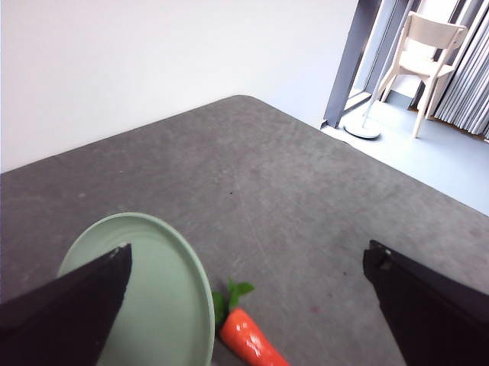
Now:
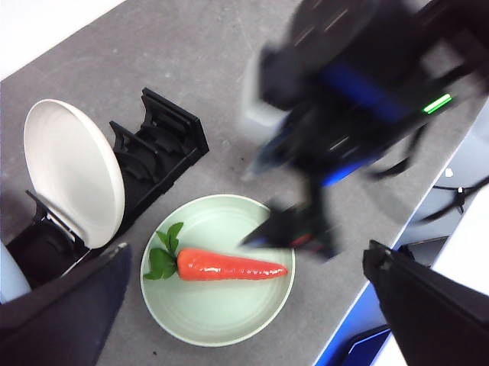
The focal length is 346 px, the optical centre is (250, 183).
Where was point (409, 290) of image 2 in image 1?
on the gripper
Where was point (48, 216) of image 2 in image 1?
out of view
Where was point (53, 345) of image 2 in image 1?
on the gripper
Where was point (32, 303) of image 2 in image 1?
on the gripper
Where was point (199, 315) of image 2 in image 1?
out of view
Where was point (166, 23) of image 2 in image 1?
[153, 173]
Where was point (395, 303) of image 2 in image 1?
on the gripper
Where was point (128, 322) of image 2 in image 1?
out of view
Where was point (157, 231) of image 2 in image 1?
out of view
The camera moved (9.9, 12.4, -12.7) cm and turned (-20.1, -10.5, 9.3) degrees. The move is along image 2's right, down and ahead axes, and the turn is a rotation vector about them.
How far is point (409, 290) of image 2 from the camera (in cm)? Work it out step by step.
In image 1: it moves with the camera, so can't triangulate
Depth ~ 10.4 cm
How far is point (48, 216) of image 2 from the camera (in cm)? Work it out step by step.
In image 1: out of view, so can't triangulate
Depth ~ 50.4 cm
